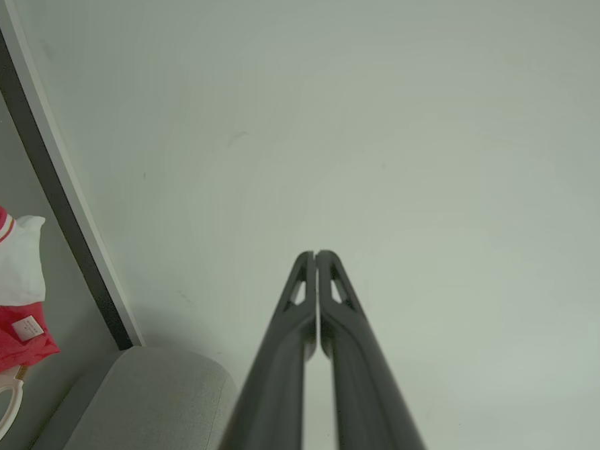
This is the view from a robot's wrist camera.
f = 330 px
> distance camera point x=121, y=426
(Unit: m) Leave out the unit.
0.537
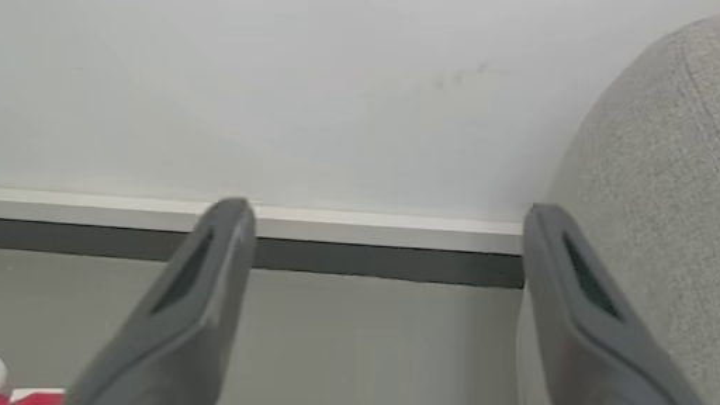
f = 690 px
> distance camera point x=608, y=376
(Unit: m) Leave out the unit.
0.075
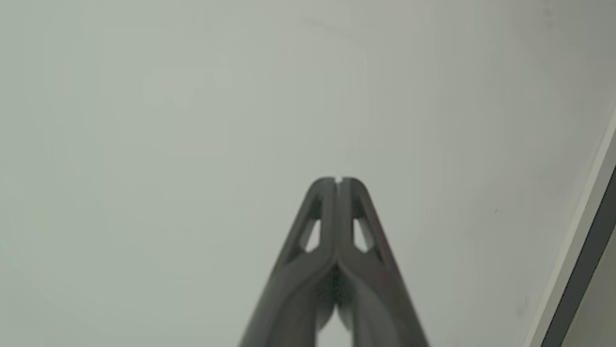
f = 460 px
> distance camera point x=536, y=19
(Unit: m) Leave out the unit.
0.521
